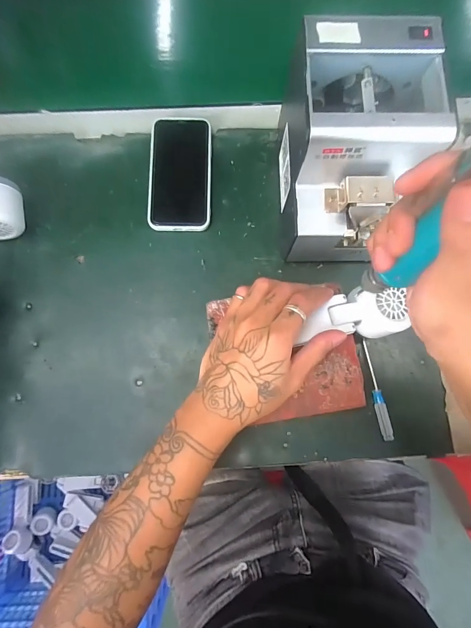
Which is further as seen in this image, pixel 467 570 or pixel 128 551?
pixel 467 570

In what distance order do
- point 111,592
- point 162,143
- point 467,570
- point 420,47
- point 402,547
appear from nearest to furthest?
1. point 111,592
2. point 420,47
3. point 162,143
4. point 402,547
5. point 467,570

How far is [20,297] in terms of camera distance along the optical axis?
392mm

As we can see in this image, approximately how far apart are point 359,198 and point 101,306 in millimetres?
299

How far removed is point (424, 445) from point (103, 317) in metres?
0.387

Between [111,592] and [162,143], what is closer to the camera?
[111,592]

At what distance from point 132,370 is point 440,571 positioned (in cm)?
130.3

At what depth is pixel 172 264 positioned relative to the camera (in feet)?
1.316

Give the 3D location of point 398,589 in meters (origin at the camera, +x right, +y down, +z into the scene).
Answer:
(0.197, 0.333, 0.409)

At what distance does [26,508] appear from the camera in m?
0.950

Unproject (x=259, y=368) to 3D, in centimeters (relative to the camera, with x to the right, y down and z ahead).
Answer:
(1.9, 4.5, 27.8)

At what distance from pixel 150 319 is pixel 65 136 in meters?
0.260

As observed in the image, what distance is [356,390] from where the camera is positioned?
1.110 ft

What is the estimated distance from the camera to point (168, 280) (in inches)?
15.67

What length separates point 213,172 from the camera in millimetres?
422

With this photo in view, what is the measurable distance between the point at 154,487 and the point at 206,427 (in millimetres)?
64

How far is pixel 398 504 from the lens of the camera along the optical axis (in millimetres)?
485

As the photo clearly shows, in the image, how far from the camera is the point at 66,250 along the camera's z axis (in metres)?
0.404

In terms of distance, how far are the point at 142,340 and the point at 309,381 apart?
0.626 ft

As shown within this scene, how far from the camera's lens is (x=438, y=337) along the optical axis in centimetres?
21.2

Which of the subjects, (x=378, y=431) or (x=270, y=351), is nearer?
(x=270, y=351)

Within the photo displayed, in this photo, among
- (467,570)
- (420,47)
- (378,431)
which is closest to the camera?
(420,47)

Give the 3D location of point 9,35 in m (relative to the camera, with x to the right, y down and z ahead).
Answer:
(-0.343, -0.422, 0.513)
